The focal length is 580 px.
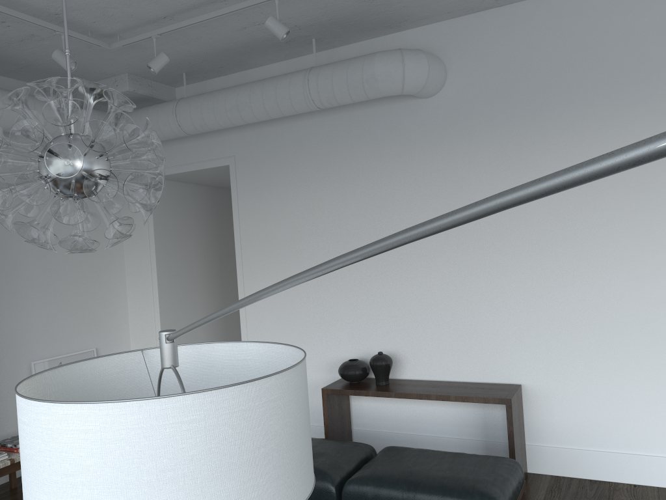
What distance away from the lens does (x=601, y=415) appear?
3.78m

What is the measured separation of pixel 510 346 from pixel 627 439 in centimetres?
92

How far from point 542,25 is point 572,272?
5.45 feet

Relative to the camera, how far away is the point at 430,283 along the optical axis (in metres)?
4.28

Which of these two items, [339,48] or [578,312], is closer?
[578,312]

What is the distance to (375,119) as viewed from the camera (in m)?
4.44

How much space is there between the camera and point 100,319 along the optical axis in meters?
5.40

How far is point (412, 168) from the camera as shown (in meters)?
4.32

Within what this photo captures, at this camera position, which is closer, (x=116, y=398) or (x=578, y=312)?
(x=116, y=398)

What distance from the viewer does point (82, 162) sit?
1.60 m

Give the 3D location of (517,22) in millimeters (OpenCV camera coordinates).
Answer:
(1258, -1551, 3936)

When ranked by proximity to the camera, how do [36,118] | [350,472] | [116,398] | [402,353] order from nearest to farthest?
[116,398]
[36,118]
[350,472]
[402,353]

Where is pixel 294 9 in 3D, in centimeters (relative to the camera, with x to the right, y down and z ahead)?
(-25, -158, 379)

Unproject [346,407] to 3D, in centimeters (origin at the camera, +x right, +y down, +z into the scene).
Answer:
(11, 123, 451)

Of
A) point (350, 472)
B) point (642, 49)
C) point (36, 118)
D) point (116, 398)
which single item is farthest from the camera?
point (642, 49)

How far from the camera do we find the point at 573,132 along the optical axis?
3.80 metres

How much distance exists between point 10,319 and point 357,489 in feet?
10.7

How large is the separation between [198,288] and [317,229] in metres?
1.94

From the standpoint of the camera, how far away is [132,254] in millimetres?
5655

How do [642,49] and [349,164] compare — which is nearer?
[642,49]

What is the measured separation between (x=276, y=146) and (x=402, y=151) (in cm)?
113

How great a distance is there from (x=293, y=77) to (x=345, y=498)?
2894 mm

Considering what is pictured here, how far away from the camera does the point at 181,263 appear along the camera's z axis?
19.1 ft
